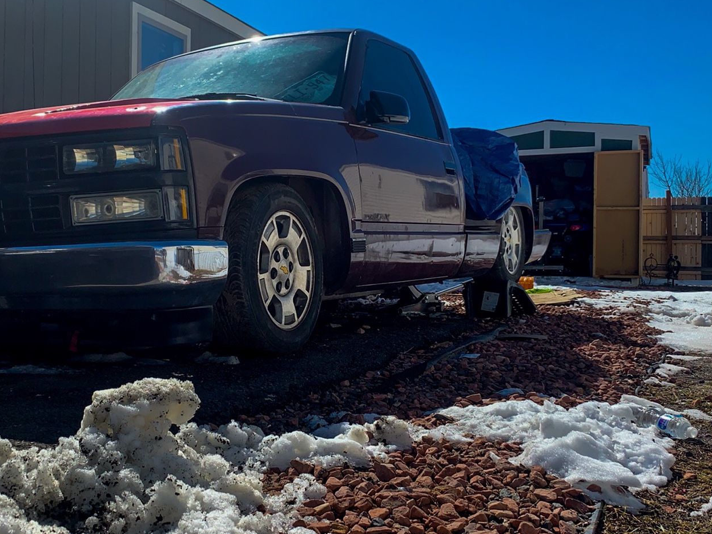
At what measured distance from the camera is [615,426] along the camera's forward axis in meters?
3.04

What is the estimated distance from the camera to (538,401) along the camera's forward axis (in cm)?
328

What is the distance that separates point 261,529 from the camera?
189cm

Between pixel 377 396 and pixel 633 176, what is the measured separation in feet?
39.6

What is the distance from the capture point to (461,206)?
5.75 m

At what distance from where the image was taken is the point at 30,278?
3.17 meters

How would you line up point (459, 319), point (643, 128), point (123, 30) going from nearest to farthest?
1. point (459, 319)
2. point (123, 30)
3. point (643, 128)

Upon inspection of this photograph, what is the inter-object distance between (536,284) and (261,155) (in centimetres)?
1007

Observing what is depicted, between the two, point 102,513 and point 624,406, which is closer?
point 102,513

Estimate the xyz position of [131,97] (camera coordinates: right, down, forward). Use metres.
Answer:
(-1.41, -1.07, 5.13)

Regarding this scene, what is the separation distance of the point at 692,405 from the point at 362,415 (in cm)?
150

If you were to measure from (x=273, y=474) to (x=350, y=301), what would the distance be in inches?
197

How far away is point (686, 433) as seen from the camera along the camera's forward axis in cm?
304

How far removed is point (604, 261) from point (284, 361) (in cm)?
1180

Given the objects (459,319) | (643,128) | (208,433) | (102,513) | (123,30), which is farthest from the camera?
(643,128)

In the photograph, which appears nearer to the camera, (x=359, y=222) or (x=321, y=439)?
(x=321, y=439)

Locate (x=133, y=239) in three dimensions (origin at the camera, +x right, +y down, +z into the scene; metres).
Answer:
(-0.90, -0.11, 3.30)

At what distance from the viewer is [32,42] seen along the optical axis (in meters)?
8.11

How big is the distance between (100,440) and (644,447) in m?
1.74

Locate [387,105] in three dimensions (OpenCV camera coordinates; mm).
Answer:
(175, -893, 4562)

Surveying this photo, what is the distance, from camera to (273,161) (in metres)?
3.81

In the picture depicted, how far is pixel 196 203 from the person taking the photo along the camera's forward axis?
134 inches

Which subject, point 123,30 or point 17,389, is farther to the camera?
point 123,30
